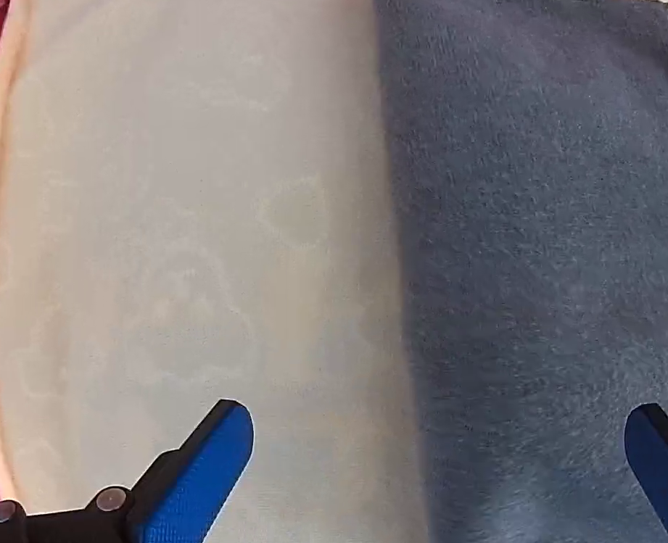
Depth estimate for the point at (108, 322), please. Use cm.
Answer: approx. 20.3 cm
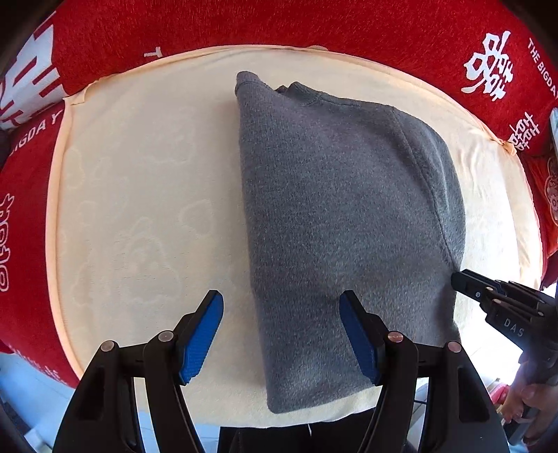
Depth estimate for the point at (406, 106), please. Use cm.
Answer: approx. 23.7 cm
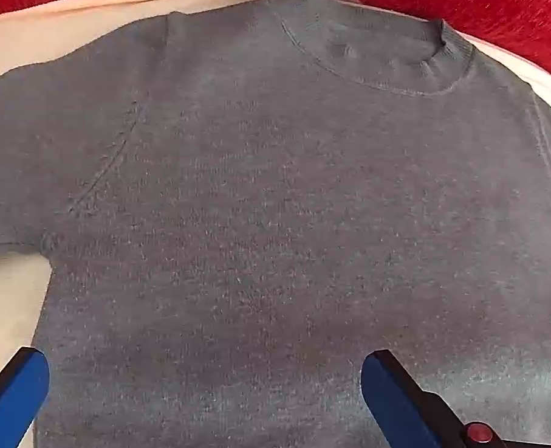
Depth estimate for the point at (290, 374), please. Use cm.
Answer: approx. 17.7 cm
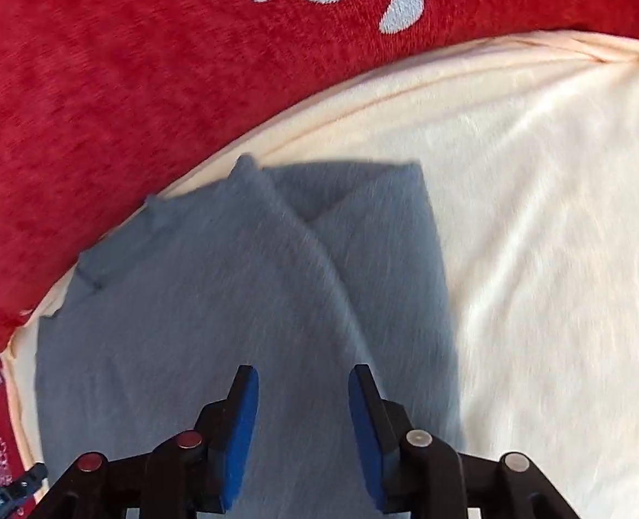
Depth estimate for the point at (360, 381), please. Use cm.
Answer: approx. 10.0 cm
